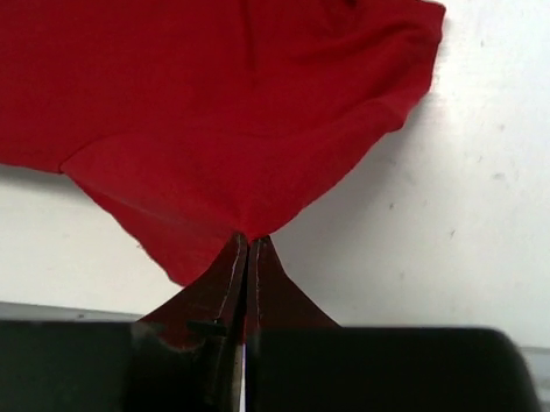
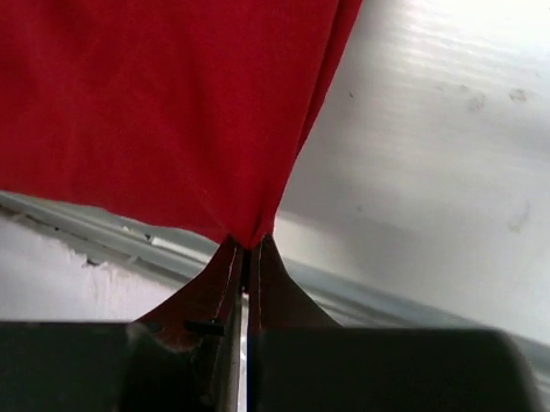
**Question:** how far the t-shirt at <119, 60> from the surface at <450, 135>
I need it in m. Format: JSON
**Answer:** {"estimate_m": 0.143}

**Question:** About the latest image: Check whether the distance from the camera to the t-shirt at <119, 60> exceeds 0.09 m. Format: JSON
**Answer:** {"estimate": true}

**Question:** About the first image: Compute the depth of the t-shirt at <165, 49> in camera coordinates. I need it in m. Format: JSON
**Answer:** {"estimate_m": 0.387}

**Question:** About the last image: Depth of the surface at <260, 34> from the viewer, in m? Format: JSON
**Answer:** {"estimate_m": 0.169}

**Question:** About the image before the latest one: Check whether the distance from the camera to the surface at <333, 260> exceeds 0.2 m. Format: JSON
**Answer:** {"estimate": true}

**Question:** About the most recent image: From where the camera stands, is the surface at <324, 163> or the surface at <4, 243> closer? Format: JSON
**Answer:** {"estimate": "surface at <324, 163>"}

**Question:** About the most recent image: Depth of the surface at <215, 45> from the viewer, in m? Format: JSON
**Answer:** {"estimate_m": 0.177}

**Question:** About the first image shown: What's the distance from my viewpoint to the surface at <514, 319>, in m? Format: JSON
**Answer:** {"estimate_m": 0.347}

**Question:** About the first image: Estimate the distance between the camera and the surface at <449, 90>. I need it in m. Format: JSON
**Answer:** {"estimate_m": 0.352}

